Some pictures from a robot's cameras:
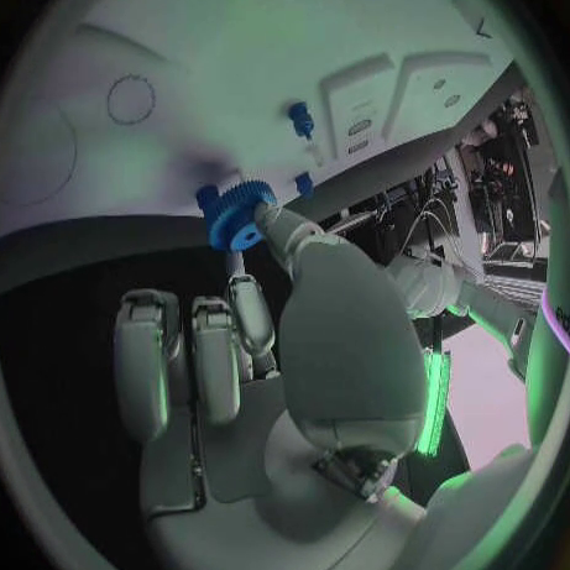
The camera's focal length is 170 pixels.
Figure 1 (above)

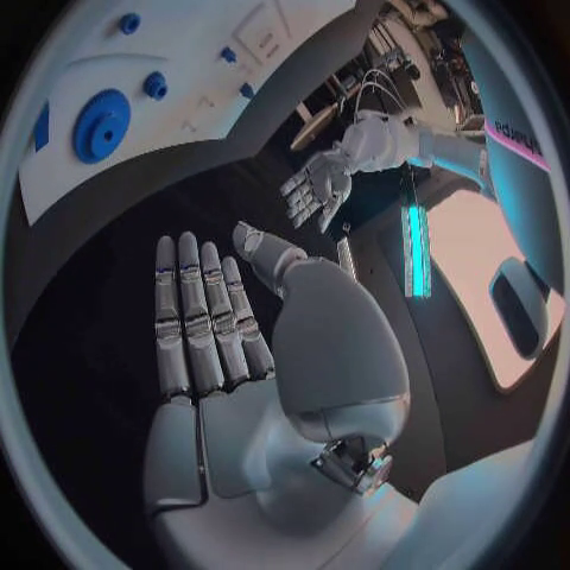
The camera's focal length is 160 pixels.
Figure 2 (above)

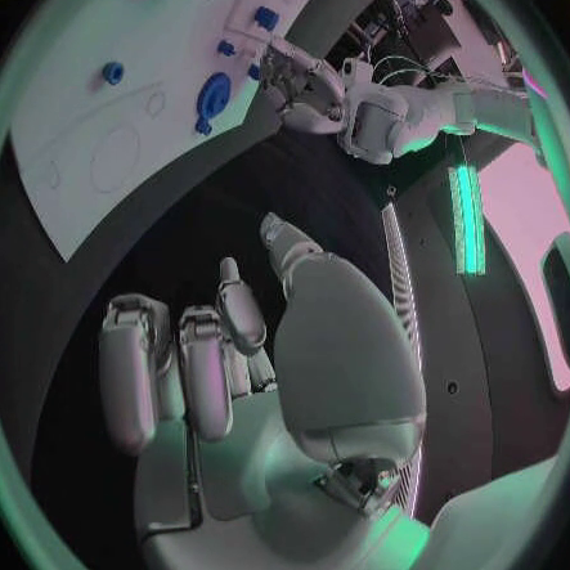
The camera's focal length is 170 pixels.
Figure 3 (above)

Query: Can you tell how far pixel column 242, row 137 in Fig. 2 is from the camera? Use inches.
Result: About 15.5 inches.
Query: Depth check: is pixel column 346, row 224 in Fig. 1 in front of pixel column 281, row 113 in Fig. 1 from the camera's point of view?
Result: No.
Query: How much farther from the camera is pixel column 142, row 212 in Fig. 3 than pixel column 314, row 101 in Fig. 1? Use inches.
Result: 4.9 inches.
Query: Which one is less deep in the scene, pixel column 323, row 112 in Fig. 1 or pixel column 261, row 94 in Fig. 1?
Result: Pixel column 261, row 94 in Fig. 1.
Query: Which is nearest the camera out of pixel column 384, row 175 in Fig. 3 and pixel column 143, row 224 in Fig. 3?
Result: Pixel column 143, row 224 in Fig. 3.
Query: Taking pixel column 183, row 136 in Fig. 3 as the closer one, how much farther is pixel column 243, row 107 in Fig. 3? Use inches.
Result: About 3.5 inches.
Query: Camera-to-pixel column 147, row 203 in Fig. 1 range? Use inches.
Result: About 4.4 inches.
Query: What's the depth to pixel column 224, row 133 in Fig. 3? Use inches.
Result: About 12.0 inches.
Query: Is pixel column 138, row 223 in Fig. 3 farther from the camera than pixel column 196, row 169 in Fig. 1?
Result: Yes.
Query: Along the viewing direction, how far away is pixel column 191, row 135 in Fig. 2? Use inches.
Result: About 8.1 inches.
